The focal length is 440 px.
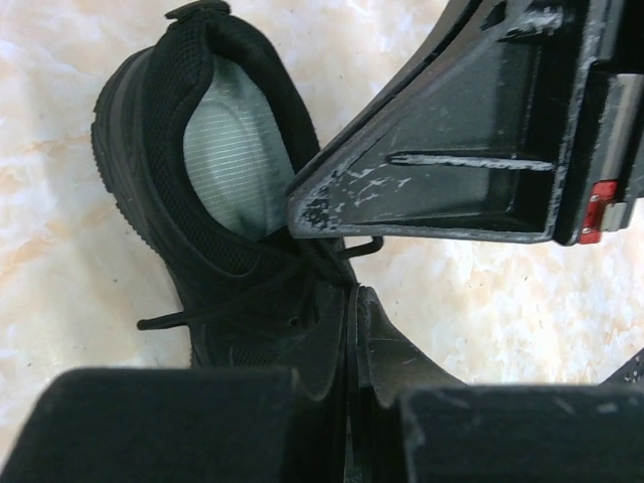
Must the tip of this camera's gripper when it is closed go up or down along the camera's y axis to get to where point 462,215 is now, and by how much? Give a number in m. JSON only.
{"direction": "up", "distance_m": 0.028}

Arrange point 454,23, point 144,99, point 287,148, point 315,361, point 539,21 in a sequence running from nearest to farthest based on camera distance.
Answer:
point 315,361, point 539,21, point 454,23, point 144,99, point 287,148

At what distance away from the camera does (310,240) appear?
16.3cm

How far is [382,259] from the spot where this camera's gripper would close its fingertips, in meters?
0.163

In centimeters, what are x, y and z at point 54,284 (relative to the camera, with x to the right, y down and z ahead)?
(-13.0, 2.1, 22.2)

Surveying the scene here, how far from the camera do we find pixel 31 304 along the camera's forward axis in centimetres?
21.7

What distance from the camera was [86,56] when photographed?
0.241 m

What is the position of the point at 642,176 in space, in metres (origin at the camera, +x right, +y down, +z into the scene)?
(0.091, -0.018, 0.115)

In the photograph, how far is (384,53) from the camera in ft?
1.094

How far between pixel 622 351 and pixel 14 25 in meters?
0.555

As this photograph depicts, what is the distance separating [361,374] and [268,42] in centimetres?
13.1

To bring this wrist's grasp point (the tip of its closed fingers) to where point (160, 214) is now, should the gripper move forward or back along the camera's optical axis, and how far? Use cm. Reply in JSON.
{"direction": "forward", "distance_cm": 2.0}

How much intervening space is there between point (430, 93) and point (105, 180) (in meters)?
0.180

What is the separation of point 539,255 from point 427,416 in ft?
1.324

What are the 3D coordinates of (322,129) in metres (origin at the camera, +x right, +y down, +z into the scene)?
(0.001, -0.077, 0.300)

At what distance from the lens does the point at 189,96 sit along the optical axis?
155 mm

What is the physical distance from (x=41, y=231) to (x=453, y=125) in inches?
7.97

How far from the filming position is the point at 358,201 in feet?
0.433

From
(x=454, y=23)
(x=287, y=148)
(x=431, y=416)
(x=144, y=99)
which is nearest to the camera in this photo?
(x=431, y=416)

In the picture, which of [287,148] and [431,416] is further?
[287,148]

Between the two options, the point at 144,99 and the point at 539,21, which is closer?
the point at 539,21

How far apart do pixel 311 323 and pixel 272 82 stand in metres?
0.096

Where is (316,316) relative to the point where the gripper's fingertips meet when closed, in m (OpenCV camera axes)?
(-0.014, 0.011, 0.027)

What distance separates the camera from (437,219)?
0.137 m

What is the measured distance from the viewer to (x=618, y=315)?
431mm

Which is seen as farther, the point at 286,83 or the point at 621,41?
the point at 286,83

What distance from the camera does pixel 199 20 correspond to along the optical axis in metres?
0.151
